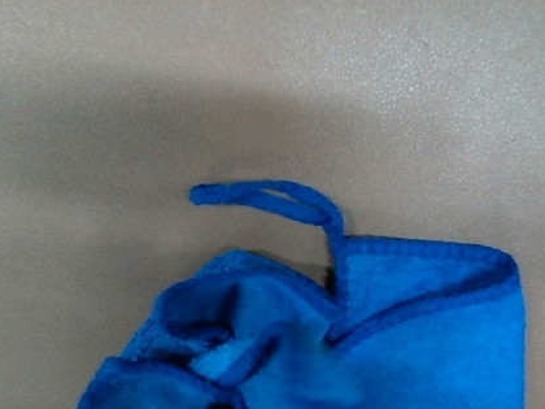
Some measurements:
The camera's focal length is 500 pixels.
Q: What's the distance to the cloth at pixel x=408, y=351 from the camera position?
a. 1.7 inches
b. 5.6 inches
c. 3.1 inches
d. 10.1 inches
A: b
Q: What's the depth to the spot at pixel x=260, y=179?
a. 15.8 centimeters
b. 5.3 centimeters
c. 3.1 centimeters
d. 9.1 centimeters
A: a
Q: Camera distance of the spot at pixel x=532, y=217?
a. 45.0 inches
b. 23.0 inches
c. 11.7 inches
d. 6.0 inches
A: d
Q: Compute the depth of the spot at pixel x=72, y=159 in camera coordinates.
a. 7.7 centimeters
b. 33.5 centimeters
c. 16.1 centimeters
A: c
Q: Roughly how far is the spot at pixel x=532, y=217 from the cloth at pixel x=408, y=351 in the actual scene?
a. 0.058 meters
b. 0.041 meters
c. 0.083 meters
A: a
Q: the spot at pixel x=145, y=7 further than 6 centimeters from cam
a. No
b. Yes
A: b
